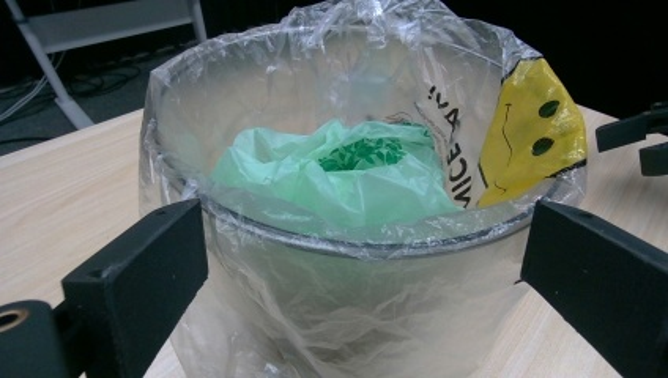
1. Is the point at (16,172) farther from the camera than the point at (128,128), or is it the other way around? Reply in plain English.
Looks like the point at (128,128).
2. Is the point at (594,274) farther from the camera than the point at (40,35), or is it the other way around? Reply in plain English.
Looks like the point at (40,35).
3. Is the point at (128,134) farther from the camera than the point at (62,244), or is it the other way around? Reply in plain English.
Looks like the point at (128,134).
